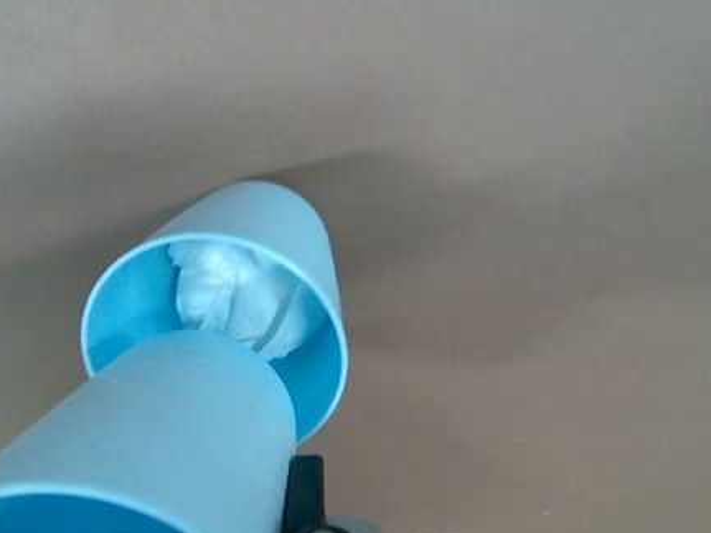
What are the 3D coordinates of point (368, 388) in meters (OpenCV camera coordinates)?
(0.006, 0.053, 0.279)

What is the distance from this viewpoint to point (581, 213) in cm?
24.7

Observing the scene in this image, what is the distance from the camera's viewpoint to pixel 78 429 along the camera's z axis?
0.115 m

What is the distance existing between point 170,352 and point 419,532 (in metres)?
0.206

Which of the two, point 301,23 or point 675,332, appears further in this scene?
point 675,332

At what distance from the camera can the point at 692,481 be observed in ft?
0.979

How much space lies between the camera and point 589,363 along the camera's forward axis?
27.4 cm

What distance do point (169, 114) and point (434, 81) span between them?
9.7 centimetres

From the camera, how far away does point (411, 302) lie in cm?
26.3

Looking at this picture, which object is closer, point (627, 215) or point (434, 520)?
point (627, 215)

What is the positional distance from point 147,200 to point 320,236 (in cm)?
7.4

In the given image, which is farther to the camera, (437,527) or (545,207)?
(437,527)

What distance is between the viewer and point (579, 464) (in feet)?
0.971

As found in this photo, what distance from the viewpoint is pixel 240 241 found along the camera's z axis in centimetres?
17.5

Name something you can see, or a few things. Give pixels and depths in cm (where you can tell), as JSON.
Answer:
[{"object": "held cup", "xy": [106, 507]}, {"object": "standing cup", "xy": [269, 274], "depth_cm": 20.7}]

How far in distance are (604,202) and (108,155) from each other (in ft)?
0.621

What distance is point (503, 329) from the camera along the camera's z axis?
268mm

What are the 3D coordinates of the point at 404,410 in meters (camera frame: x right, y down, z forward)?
(0.022, 0.063, 0.285)
